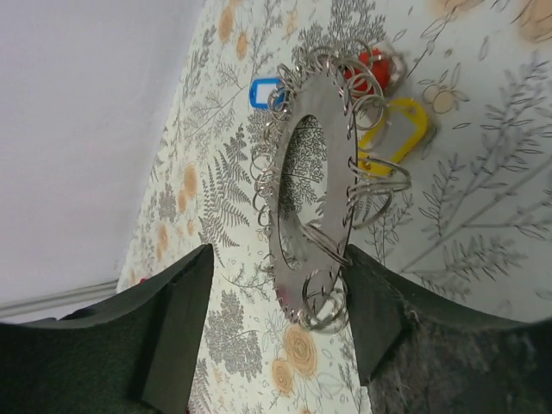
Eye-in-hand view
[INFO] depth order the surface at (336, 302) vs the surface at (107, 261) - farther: the surface at (107, 261)
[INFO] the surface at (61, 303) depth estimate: 87.0 cm
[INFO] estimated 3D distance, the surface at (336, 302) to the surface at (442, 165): 10.7 cm
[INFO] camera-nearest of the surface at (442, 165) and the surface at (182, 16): the surface at (442, 165)
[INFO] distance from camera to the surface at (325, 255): 15.3 cm
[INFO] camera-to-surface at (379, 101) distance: 16.9 cm
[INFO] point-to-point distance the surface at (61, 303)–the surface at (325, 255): 95.3 cm
